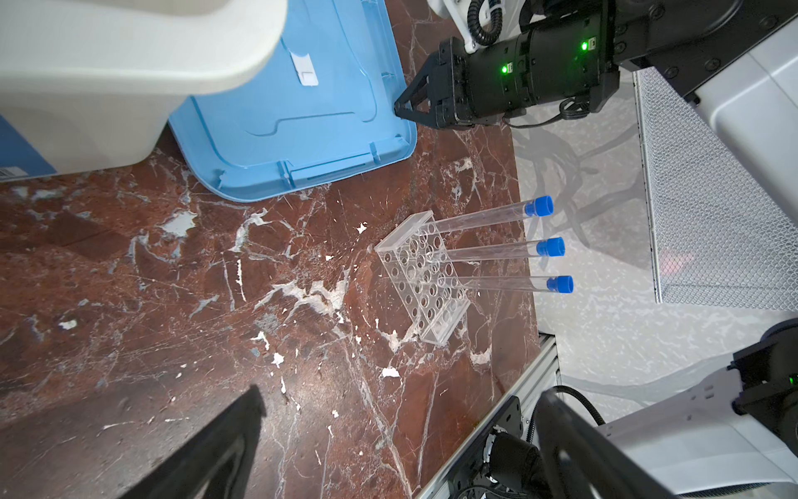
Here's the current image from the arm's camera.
The approach depth from the fingertips to the blue lid located at x=272, y=137 is about 19.6 cm.
The alignment correction needed for the blue lid located at x=272, y=137 in the gripper's own frame is 10.4 cm to the left and 5.9 cm up.
